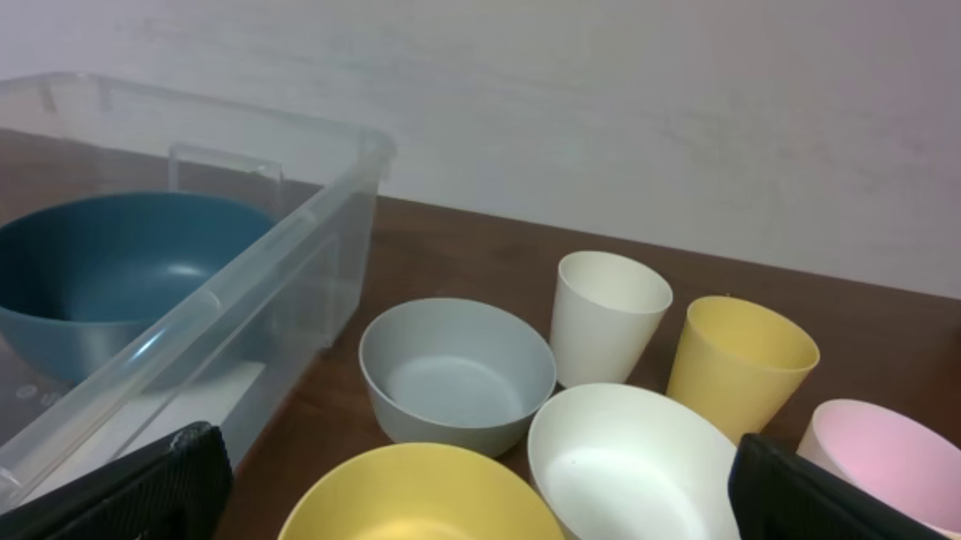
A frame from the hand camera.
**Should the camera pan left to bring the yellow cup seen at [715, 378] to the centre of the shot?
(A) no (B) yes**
A

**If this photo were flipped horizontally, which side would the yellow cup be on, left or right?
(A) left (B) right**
A

